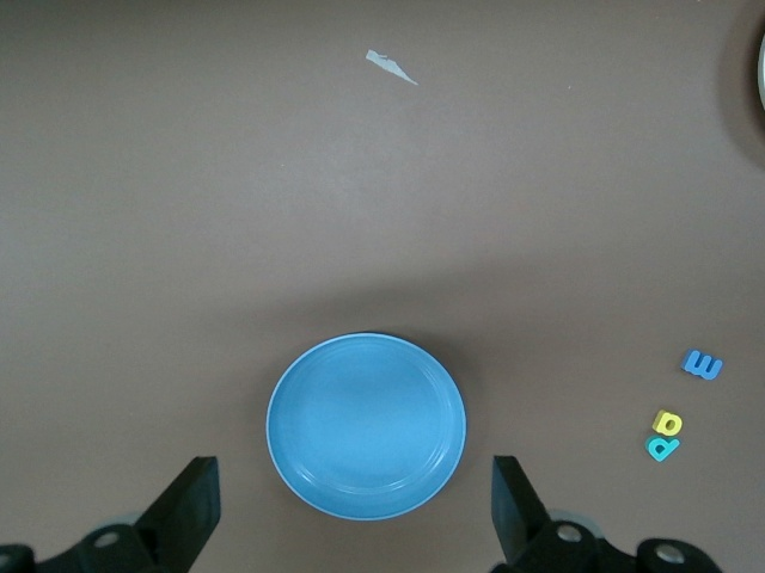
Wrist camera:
Q1. my fingertips and the blue plate seen at column 365, row 424: how far apart?
A: 0.482 m
B: 0.321 m
A1. B

